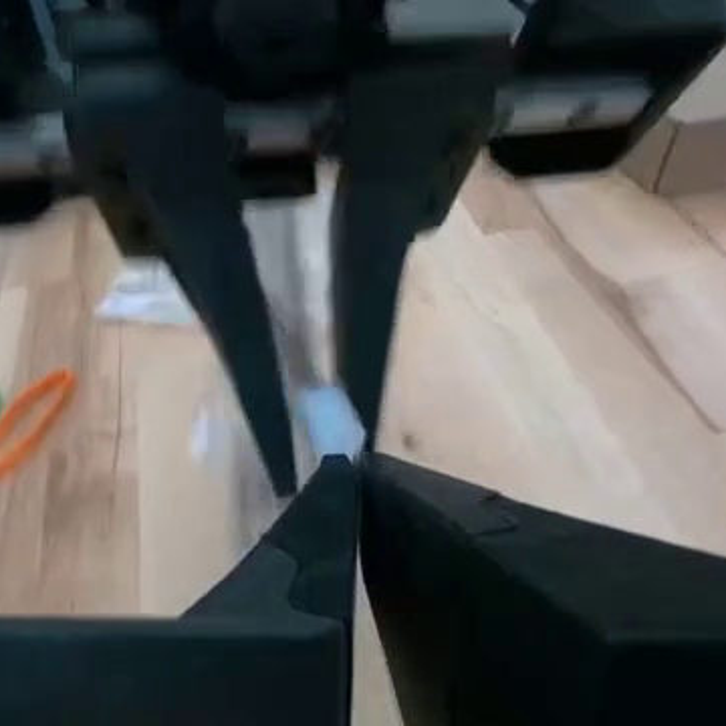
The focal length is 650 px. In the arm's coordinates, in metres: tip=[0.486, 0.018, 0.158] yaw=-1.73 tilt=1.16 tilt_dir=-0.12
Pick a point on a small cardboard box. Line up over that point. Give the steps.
Small cardboard box: at (724, 140)
Going straight down, the gripper lands: below the image
Error right in the image ≈ 0.255 m
Error up in the image ≈ 0.331 m
Image right, in the arm's axes = (cos(yaw), sin(yaw)) = (cos(-1.73), sin(-1.73)) = (-0.159, -0.987)
Image up, in the arm's axes = (-sin(yaw), cos(yaw)) = (0.987, -0.159)
Move = error right * image right + error up * image up = 0.255 * (-0.159, -0.987) + 0.331 * (0.987, -0.159) = (0.286, -0.304) m
Target = tip + move = (0.486, 0.018) + (0.286, -0.304) = (0.772, -0.286) m
Distance to move = sqrt(0.286^2 + (-0.304)^2) = 0.417 m
Lined up before the move (within 0.02 m)? 0.417 >= 0.02, so no
